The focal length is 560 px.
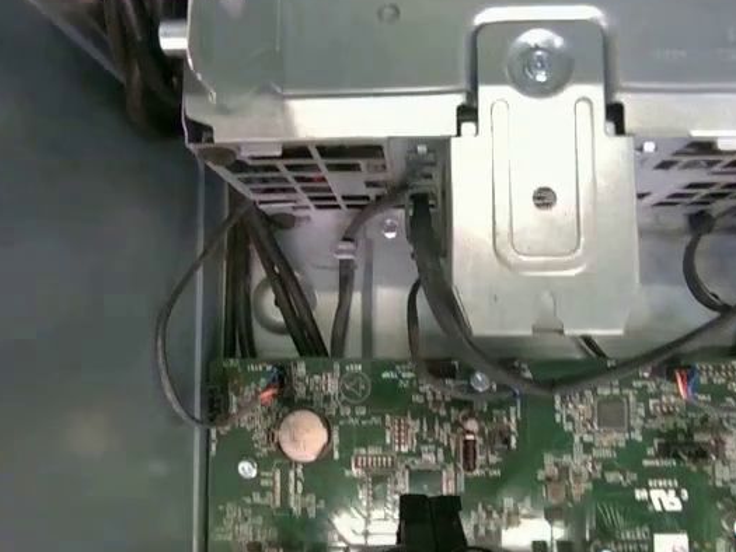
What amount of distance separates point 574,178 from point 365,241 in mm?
115

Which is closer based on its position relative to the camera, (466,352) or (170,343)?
(466,352)

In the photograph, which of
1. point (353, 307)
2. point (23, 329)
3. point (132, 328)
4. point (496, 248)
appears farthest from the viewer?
point (353, 307)

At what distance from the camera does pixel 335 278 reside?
0.25 metres

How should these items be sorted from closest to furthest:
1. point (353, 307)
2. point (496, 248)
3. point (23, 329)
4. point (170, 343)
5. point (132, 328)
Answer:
point (23, 329)
point (496, 248)
point (132, 328)
point (170, 343)
point (353, 307)

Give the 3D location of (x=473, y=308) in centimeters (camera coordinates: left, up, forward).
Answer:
(-2.7, -0.9, 14.3)

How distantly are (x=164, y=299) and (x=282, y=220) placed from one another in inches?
2.69

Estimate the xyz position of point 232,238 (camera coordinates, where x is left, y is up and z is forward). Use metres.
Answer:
(0.060, 0.016, 0.249)

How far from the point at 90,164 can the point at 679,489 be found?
0.769ft

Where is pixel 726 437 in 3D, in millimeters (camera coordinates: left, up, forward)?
(-142, -64, 209)

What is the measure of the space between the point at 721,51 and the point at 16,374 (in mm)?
189

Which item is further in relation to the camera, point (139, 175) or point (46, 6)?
point (139, 175)

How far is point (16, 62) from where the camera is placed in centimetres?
12.6

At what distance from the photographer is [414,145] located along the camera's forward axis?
157 mm

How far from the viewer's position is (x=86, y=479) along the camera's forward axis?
14.6 cm

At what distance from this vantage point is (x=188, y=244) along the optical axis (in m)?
0.22

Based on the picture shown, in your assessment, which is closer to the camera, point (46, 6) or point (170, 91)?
point (46, 6)

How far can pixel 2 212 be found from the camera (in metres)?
0.12

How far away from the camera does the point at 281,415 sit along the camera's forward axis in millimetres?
225

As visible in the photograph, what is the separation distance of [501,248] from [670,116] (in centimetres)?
5.9

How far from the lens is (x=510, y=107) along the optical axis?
14.8 centimetres

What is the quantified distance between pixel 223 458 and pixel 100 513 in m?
0.07

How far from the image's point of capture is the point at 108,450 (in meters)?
0.16
